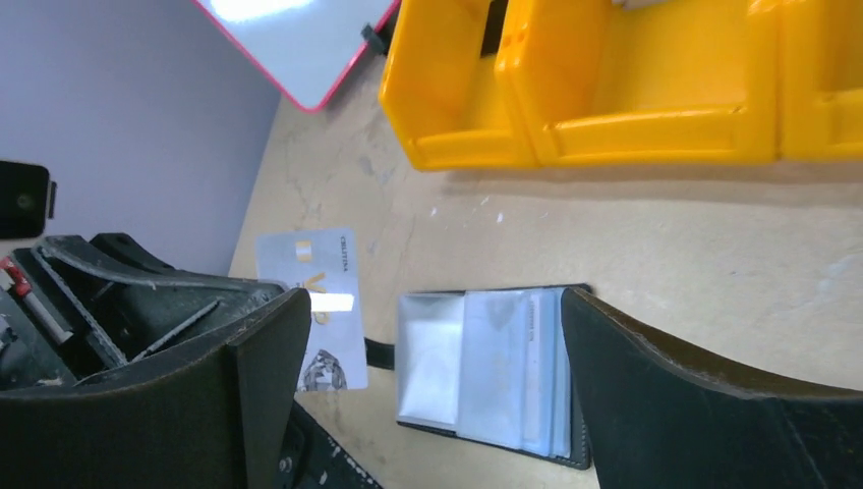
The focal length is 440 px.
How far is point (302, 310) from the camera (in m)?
0.140
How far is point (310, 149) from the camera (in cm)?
56.0
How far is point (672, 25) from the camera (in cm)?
25.8
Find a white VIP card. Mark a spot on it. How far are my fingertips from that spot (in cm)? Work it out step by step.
Where the fingertips would meet: at (435, 297), depth ~ 15.0 cm
White VIP card: at (306, 259), depth ~ 23.1 cm
Forward = object depth - fingertip depth = 23.1 - 15.0 = 8.1 cm
Right of the fingertips ~ -6.8 cm
Down from the fingertips ~ -1.1 cm
Straight-line distance = sqrt(forward**2 + right**2 + down**2) = sqrt(8.1**2 + (-6.8)**2 + (-1.1)**2) = 10.6 cm
